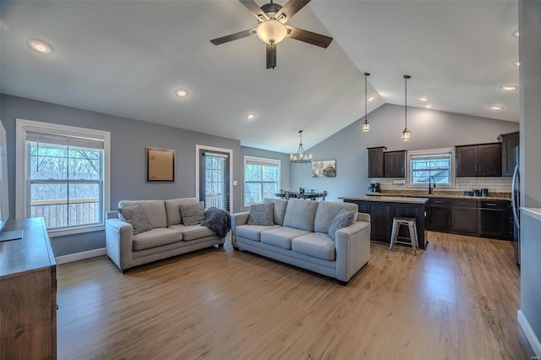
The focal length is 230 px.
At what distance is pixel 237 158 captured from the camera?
6301 mm

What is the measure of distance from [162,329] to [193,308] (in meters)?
0.37

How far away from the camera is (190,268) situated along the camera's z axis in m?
3.34

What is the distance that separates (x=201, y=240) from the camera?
4016 mm

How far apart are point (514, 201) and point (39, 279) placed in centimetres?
452

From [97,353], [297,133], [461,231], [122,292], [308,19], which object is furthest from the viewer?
[297,133]

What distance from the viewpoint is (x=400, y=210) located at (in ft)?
14.3

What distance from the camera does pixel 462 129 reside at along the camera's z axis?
5.65 meters

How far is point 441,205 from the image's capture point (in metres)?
5.45

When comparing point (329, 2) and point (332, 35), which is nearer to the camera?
point (329, 2)

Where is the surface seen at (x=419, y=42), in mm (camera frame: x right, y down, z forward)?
(1911, -1760, 2930)

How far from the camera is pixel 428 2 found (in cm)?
223

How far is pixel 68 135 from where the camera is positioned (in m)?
3.62

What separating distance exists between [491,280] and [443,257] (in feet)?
2.82

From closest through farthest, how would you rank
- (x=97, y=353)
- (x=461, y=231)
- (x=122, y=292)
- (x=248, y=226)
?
(x=97, y=353) → (x=122, y=292) → (x=248, y=226) → (x=461, y=231)

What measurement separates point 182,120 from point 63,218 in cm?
258

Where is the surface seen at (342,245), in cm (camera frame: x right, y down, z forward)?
(89, 80, 280)

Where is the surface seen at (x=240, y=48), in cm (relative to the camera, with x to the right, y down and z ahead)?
(-43, -190, 330)

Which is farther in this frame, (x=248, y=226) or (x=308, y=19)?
(x=248, y=226)

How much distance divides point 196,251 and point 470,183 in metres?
6.47

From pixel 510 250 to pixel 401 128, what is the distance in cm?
369

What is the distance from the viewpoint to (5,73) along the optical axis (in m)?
2.78
